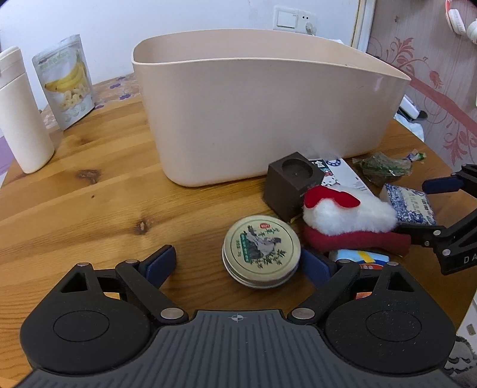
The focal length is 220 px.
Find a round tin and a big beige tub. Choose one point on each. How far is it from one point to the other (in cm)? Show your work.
Round tin: pixel (261, 249), depth ~ 14.0 cm
Big beige tub: pixel (232, 101), depth ~ 13.3 cm
Gap across the image ~ 9.7 cm
Depth gap = 14.0 - 13.3 = 0.7 cm
Total distance = sqrt(gap across the image**2 + depth gap**2) = sqrt(9.7**2 + 0.7**2) = 9.7 cm
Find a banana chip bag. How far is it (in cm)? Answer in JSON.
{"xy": [75, 88], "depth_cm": 27.1}
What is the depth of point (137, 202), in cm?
18.9
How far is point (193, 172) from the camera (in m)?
0.179
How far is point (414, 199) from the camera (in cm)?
17.4
